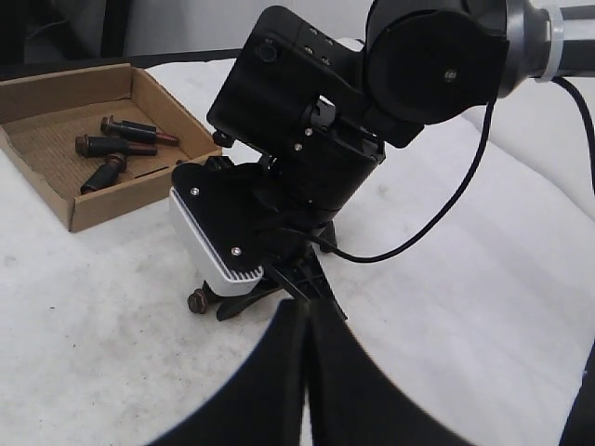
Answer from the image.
> How far back from the lens is the cardboard box near (103, 209)?
381 millimetres.
> which is nearer, point (553, 25) or point (242, 407)
Point (242, 407).
> Depth estimate for point (421, 344), please.
427 millimetres.
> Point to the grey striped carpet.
I can't spot any grey striped carpet.
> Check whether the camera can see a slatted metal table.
Nope.
